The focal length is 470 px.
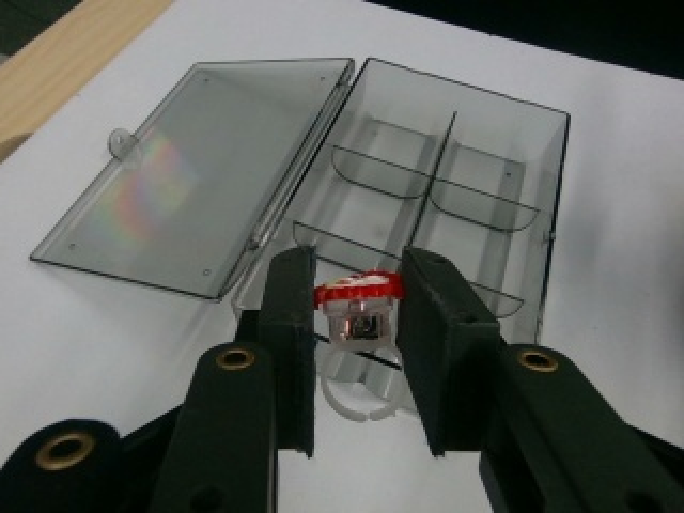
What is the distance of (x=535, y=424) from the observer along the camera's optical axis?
0.193 feet

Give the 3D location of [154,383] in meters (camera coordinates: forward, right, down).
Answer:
(0.212, -0.088, 0.060)

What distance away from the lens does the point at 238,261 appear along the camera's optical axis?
200mm

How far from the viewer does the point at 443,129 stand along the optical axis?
304 millimetres

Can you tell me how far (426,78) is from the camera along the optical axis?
0.912 ft

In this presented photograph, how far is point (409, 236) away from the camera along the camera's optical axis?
267 mm

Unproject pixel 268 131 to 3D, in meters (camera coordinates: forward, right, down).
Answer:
(0.296, -0.048, -0.080)

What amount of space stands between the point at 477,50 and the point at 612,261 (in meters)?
0.194

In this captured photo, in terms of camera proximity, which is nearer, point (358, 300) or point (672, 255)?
point (358, 300)

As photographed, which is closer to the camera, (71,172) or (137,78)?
(71,172)

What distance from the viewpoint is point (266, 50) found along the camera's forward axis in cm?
34.5

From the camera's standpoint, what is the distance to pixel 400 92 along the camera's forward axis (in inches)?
11.48

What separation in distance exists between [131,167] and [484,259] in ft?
0.707

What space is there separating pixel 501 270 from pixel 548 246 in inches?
1.83

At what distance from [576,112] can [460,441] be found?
0.324 metres

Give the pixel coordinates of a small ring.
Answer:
[355,321]

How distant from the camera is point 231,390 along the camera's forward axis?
6.3 centimetres

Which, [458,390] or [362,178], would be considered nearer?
[458,390]
